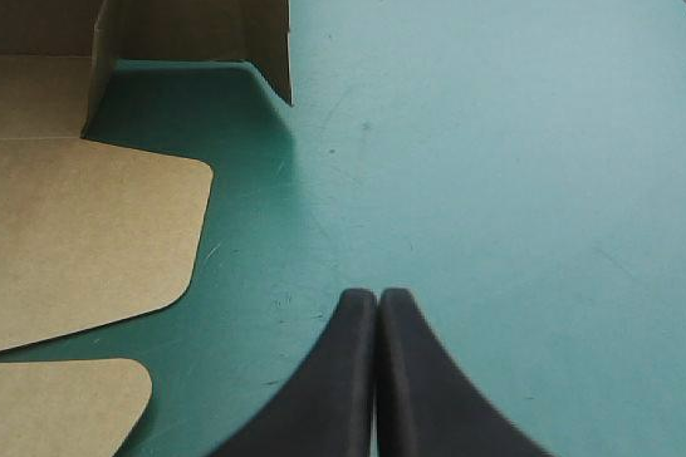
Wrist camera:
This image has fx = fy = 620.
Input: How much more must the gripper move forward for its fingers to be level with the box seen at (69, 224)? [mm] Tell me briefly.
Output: 227 millimeters.
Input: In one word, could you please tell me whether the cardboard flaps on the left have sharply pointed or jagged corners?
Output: Rounded
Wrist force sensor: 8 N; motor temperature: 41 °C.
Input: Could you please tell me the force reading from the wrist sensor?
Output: The wrist force sensor reads 8 N.
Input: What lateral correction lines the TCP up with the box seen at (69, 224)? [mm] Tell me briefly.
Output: Close to 177 millimeters left.
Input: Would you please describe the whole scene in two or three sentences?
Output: A plain, teal-green surface with a few scuffs and small marks fills most of the view. Brown cardboard with open flaps sits along the left side and casts a shadow on the surface. Two dark gripper fingers, close together and blurry, reach in from the bottom.
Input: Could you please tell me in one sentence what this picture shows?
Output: It shows part of an open brown cardboard box on a green surface, with two dark gripper fingers at the bottom edge.
